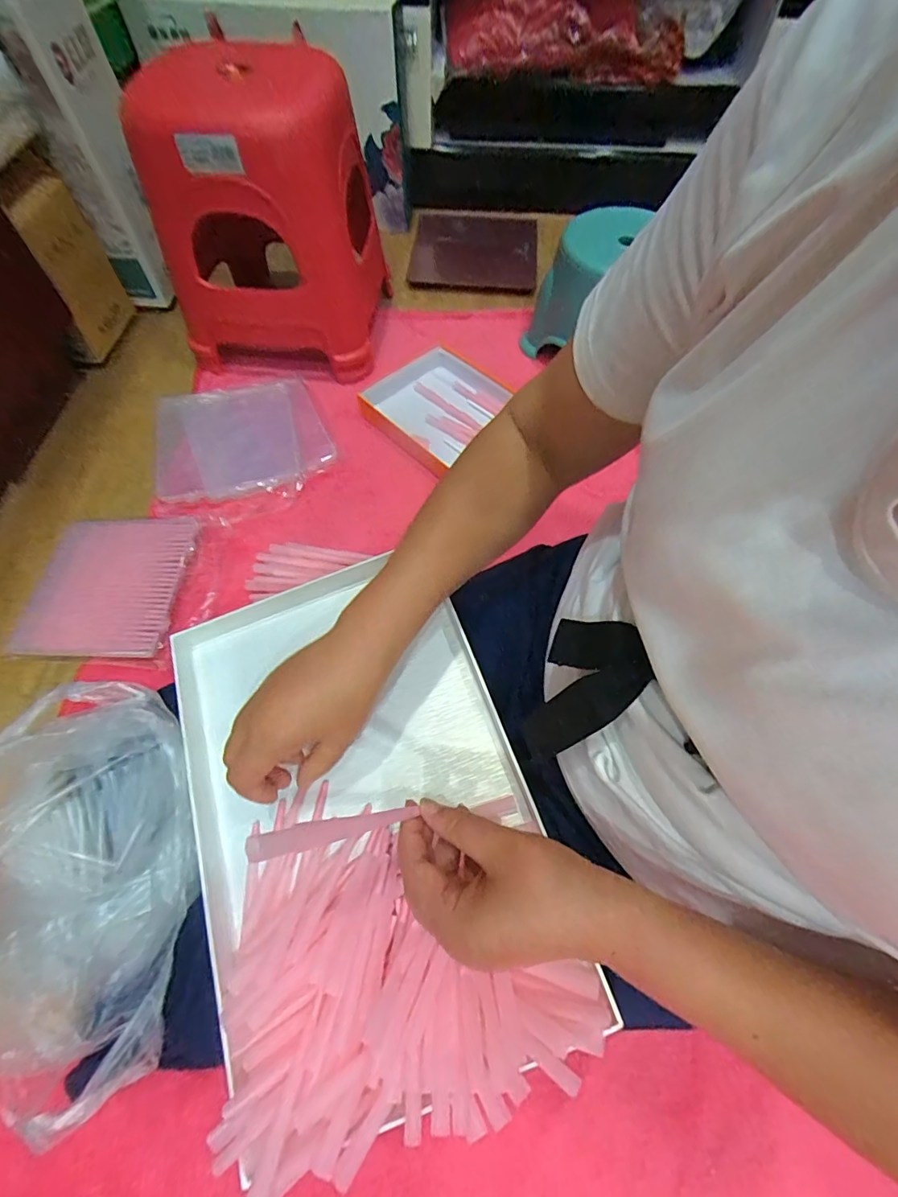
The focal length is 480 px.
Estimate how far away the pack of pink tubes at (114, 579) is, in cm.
64.3
